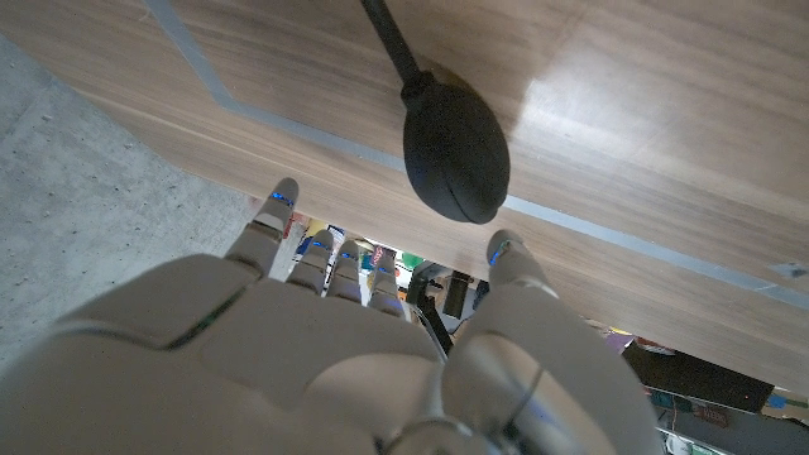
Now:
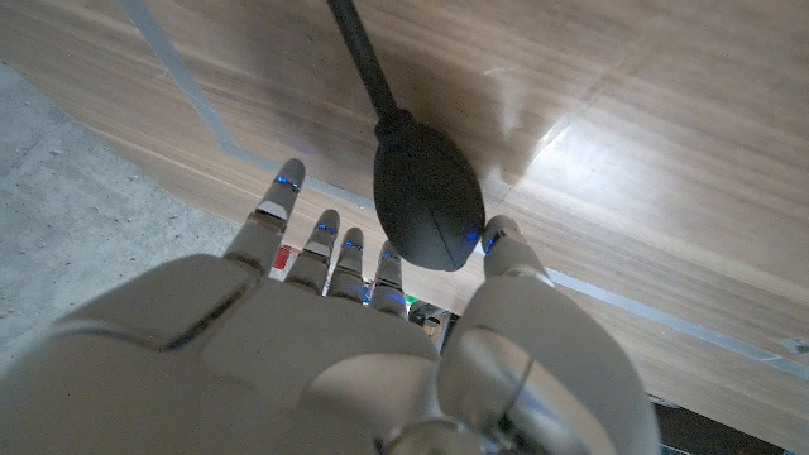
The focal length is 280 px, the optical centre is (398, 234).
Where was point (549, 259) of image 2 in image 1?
[549, 198]
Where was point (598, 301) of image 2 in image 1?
[597, 241]
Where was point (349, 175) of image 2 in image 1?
[348, 119]
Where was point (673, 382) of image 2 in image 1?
[668, 323]
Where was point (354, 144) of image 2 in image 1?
[351, 82]
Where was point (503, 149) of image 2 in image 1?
[503, 71]
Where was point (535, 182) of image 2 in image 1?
[535, 108]
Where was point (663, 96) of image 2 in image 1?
out of view
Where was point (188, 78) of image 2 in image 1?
[174, 18]
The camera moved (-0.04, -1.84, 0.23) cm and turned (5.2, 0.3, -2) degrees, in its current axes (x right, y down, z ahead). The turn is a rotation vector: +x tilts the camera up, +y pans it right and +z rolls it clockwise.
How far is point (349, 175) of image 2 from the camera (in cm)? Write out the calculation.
In image 1: (348, 119)
Lens distortion: small, but non-square pixels can throw off triangulation
Depth ≈ 20.1 cm
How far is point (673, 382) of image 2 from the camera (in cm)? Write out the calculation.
In image 1: (668, 323)
Lens distortion: small, but non-square pixels can throw off triangulation
Depth ≈ 34.3 cm
